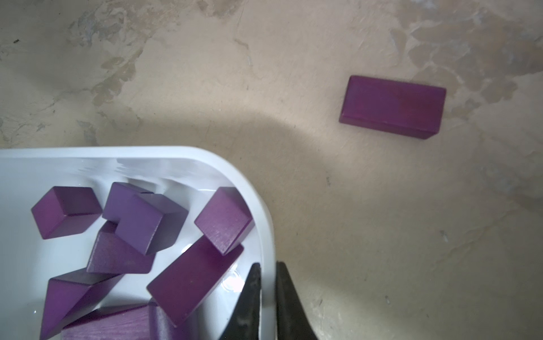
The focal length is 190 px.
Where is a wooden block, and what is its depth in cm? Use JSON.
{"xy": [66, 210], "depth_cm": 15.3}
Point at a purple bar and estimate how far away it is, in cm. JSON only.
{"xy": [183, 285], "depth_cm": 12.0}
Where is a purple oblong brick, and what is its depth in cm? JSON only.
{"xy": [123, 190], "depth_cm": 15.4}
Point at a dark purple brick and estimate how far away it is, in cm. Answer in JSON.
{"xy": [393, 106], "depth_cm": 12.7}
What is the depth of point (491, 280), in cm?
11.7
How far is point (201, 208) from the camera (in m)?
0.158
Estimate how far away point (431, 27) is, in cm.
14.2
